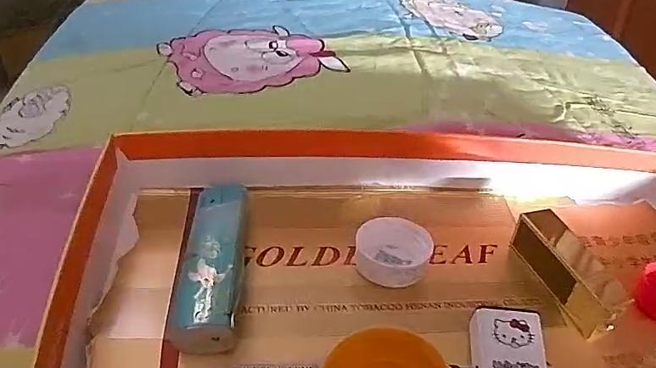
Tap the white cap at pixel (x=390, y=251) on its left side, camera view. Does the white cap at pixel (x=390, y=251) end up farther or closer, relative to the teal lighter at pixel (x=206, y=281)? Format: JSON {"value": "farther"}
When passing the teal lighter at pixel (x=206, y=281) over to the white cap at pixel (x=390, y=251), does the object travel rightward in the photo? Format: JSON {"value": "yes"}
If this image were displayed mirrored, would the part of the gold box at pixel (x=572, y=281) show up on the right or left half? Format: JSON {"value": "left"}
